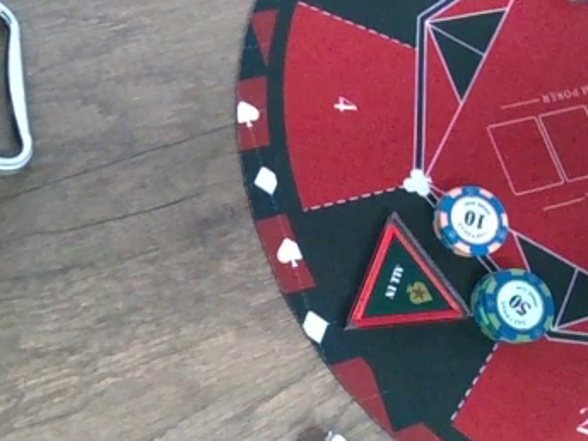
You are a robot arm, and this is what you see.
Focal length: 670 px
Query: I need to know which is nearer the camera, the mat at 356,125 or the desk at 135,400.
Result: desk
Query: Any idea how far the surface at 219,393 is from the desk at 135,400 in cm? Leave out the unit.
Result: 4.1
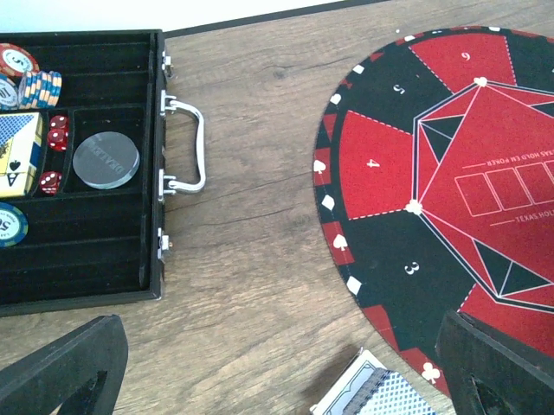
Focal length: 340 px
Query: I need to know which is nearer the camera, the silver handle at 201,145 or the open black case at 104,259.
Result: open black case
Query: Any idea how far the surface at 388,106 is from the silver handle at 201,145 in cm? Leave out the unit.
Result: 21.8
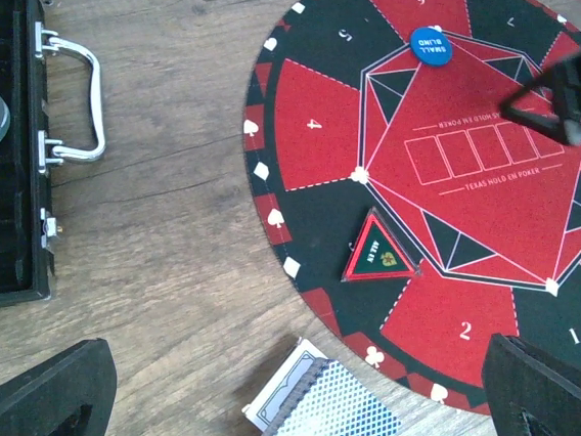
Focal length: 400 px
Query: I need to know which is nearer the camera, the black case at 29,202 or the small triangular marker at 377,254.
Result: black case
Query: Any idea how far the small triangular marker at 377,254 is from the black case at 29,202 in cm? Leave out the unit.
Result: 25.8
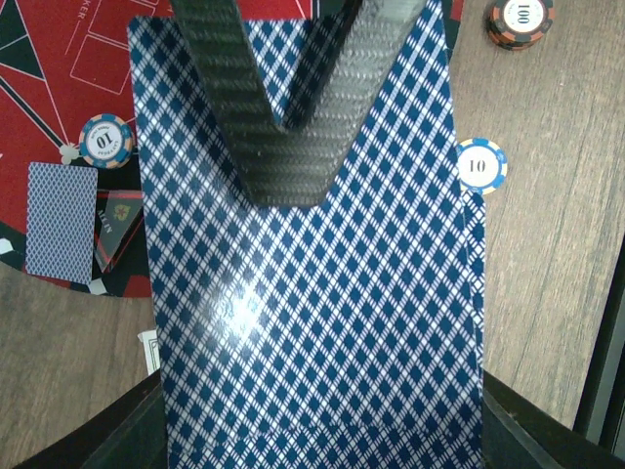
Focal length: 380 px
Query: I need to know which is nearer the camera, the surface at 43,355 or the deck at 312,323.
Result: deck at 312,323
Query: Any idea how far the deck at 312,323 is from the chip at 105,140 in cm? Leave out the unit.
Result: 26.8
